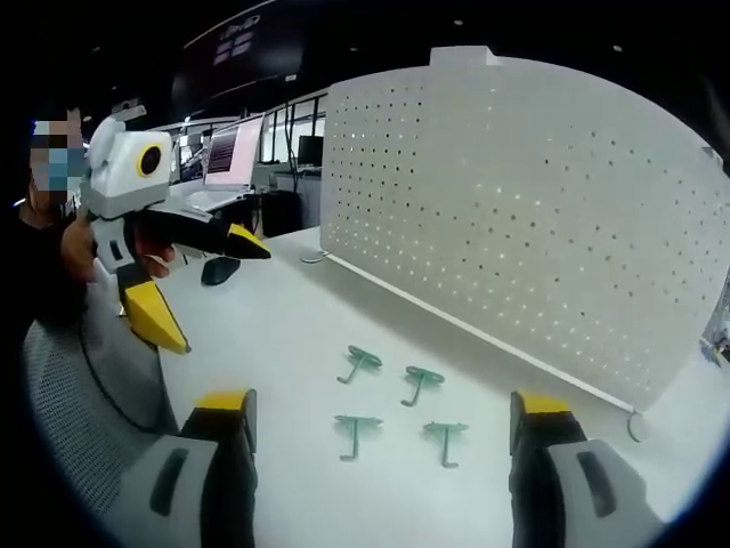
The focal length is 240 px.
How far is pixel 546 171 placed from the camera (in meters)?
0.201

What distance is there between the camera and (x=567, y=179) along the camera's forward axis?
0.617 ft

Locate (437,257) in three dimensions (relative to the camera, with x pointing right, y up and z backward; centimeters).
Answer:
(8.3, 3.3, -34.1)

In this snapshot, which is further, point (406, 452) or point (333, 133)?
point (333, 133)

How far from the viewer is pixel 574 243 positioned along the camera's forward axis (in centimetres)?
20.6

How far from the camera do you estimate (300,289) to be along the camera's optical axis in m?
0.403

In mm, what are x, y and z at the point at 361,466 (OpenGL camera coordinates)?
(-17, -161, -163)

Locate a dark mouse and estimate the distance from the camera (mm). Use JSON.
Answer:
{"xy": [219, 275], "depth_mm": 386}

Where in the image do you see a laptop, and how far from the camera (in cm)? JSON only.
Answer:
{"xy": [234, 154], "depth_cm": 59.0}

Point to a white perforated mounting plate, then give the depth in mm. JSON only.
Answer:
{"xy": [525, 217], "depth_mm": 239}

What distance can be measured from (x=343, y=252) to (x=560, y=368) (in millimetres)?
434

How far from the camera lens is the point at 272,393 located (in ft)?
0.719

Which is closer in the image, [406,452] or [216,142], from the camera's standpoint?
[406,452]

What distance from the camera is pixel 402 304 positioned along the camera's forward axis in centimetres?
39.0

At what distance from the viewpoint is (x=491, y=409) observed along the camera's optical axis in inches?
8.69

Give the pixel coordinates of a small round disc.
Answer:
[637, 426]

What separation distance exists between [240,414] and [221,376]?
21.1cm

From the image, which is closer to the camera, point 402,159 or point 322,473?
point 322,473

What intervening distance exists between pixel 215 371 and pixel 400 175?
1.203ft

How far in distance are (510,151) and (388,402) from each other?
0.311 m

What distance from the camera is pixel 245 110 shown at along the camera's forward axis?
22.13 inches
